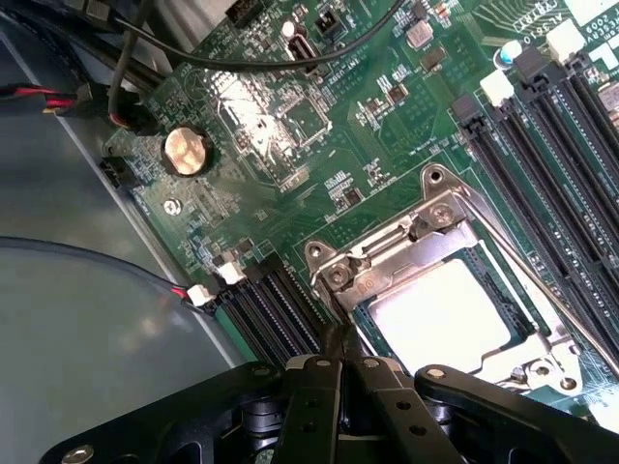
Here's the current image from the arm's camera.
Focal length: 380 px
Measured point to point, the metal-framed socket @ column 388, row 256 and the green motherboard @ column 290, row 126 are 0.065 m apart.
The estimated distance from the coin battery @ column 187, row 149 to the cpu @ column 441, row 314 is 0.124 m.
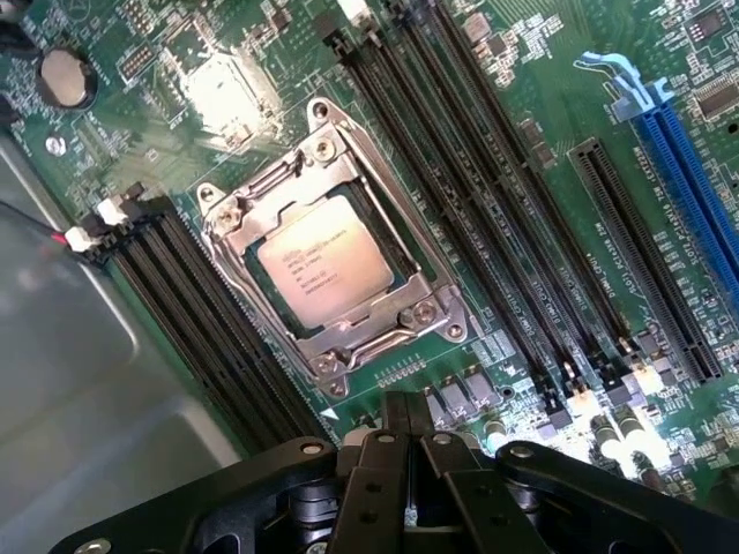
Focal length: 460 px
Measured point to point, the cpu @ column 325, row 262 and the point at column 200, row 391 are 0.093 m apart.
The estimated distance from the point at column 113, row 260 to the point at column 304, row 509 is 0.145 m.
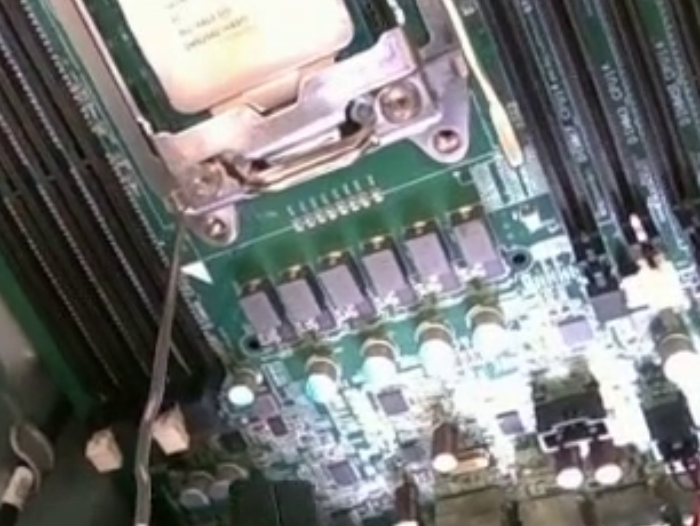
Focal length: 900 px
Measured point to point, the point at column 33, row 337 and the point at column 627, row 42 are 0.160 m apart.
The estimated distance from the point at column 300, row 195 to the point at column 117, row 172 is 0.044 m.
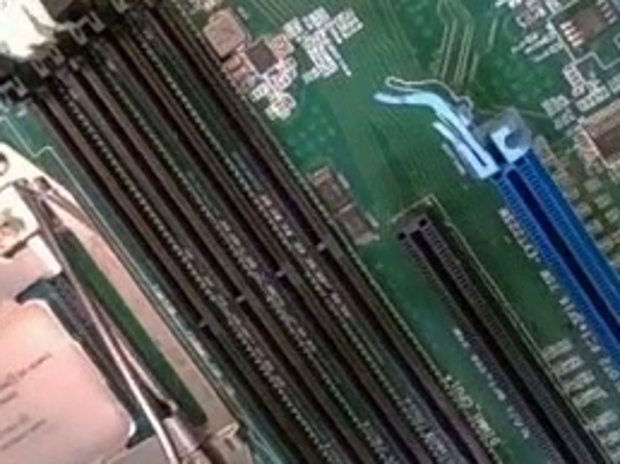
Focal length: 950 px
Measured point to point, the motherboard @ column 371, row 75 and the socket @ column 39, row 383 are 0.098 m apart.
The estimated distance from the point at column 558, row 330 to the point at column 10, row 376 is 0.118 m.
